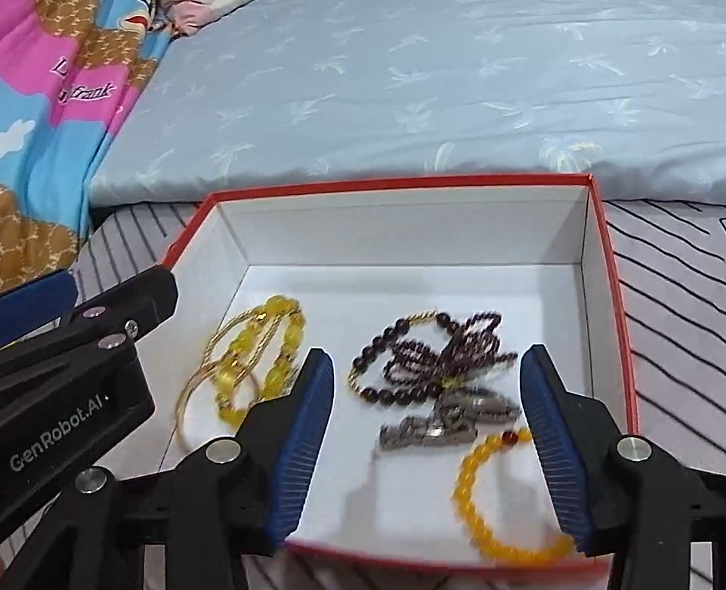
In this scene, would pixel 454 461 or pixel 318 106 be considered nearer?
pixel 454 461

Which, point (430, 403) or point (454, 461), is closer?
point (454, 461)

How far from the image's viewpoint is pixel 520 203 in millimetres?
230

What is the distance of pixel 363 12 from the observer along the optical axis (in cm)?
55.5

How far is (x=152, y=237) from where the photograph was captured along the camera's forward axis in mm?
380

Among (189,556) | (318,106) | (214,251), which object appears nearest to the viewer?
(189,556)

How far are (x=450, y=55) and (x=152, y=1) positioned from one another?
2.088 feet

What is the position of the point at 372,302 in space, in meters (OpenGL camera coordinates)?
(0.006, -0.004, -0.275)

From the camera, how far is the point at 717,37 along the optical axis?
348mm

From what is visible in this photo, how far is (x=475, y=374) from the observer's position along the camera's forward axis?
223mm

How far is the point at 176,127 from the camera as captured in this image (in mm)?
436

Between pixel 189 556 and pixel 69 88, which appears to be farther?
pixel 69 88

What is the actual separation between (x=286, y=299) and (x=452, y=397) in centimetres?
12.0

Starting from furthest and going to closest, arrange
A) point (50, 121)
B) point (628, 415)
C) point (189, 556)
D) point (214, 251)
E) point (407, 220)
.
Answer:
point (50, 121) → point (214, 251) → point (407, 220) → point (628, 415) → point (189, 556)

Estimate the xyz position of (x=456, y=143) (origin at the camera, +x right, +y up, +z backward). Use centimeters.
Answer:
(6.3, 10.3, -30.2)

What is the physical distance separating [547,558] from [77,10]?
82.7 centimetres

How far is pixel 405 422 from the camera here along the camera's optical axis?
0.704 feet

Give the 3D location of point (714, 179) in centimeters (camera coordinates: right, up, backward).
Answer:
(22.4, 7.0, -23.2)

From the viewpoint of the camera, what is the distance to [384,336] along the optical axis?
0.251 m

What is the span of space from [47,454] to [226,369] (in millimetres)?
188

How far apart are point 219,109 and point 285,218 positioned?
0.760 ft

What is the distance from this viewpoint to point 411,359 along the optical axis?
231mm

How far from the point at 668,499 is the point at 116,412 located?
4.28 inches
